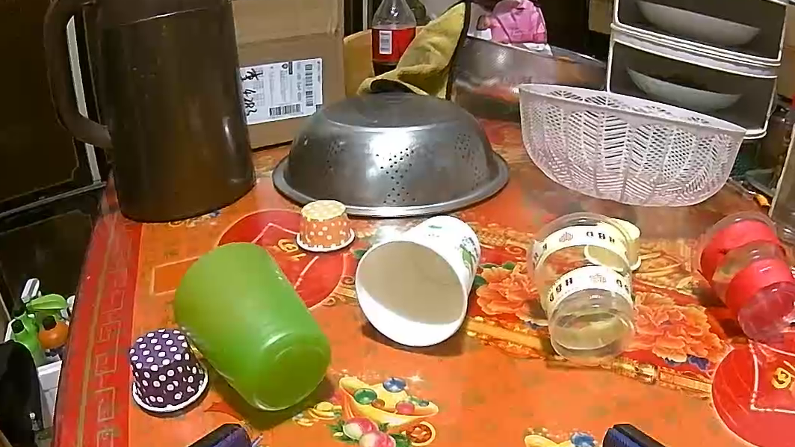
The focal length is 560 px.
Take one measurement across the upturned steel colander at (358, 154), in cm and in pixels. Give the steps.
True size ≈ 22.3 cm
Opposite edges: (283, 159), (492, 147)
Size in the image = √((492 − 283)² + (159 − 147)²) = 209 px
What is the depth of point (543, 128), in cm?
48.0
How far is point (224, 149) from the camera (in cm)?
51.4
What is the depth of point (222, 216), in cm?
51.3
